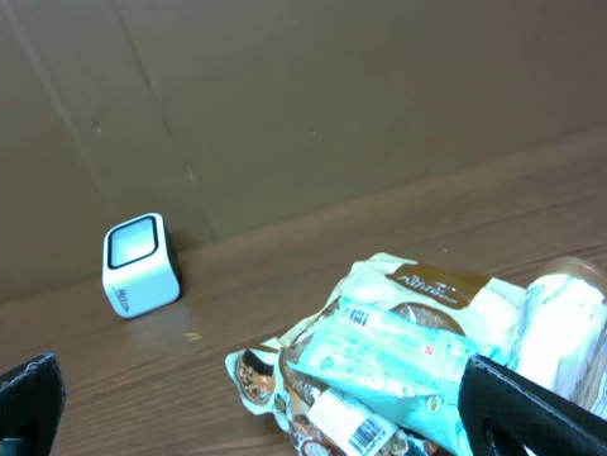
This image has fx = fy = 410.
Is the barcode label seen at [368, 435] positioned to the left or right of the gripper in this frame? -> The barcode label seen at [368, 435]? right.
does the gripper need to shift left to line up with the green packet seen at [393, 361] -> No.
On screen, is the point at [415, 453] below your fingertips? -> Yes.
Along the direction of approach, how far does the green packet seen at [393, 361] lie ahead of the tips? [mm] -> Estimated 141 millimeters.
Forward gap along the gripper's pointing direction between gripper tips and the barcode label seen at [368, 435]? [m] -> 0.11 meters ahead.
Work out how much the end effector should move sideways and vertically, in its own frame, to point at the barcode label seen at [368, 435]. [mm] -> You'd move 69 millimeters to the right and 156 millimeters down.
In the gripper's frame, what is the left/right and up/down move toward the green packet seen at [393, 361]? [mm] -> To line the gripper up with the green packet seen at [393, 361] in its own frame, it should move 89 millimeters to the right and 126 millimeters down.
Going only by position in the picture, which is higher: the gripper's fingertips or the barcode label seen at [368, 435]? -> The gripper's fingertips are higher in the picture.
